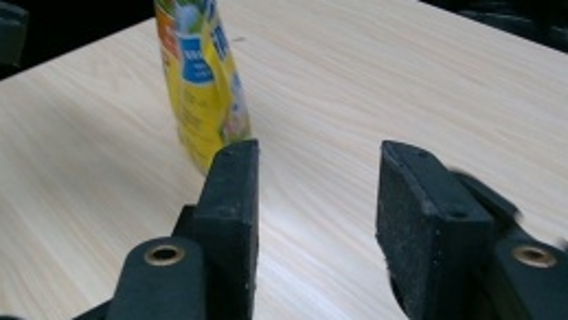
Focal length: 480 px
Give the 3D distance separating the pouch near <198, 71> and the surface at <16, 220>. Report lengths in centimeters.
18.3 cm
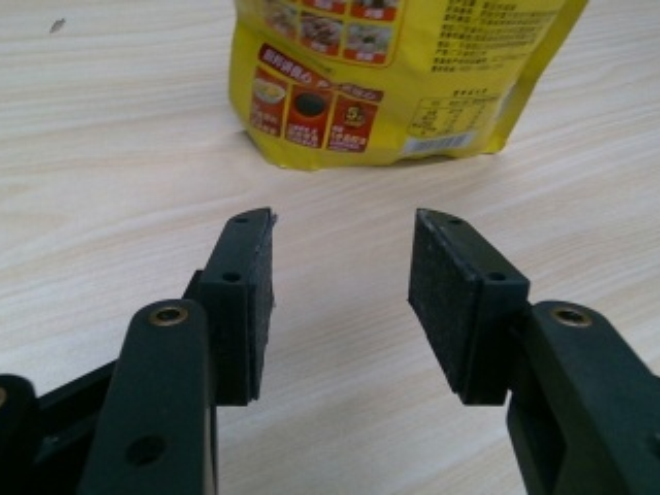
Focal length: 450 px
Give the 3D distance separating the pouch near <399, 79> and the surface at <52, 405>. Report lengths in centimeters.
14.5 cm
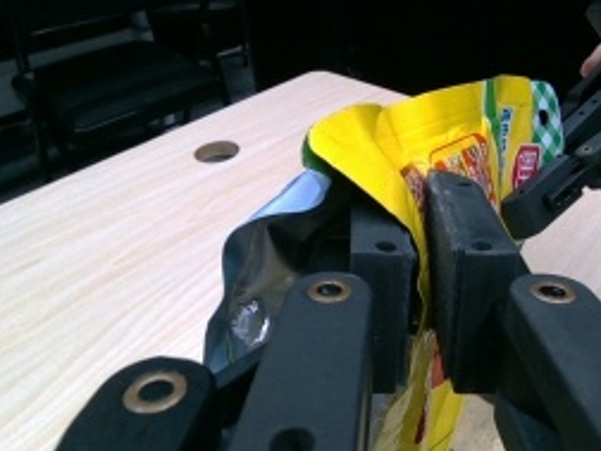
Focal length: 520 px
Give the 3D distance separating the surface at <287, 163> and the surface at <27, 411>. Report lengths in centimeters.
31.9 cm
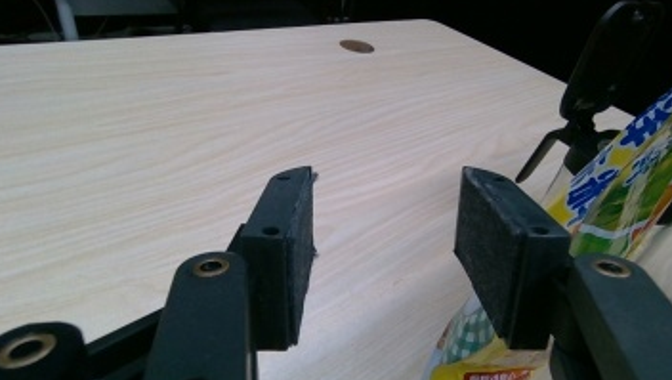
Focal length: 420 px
Give the 3D distance separating the surface at <567, 356> and the surface at <62, 266>. Report lengths in centimeters.
24.9 cm
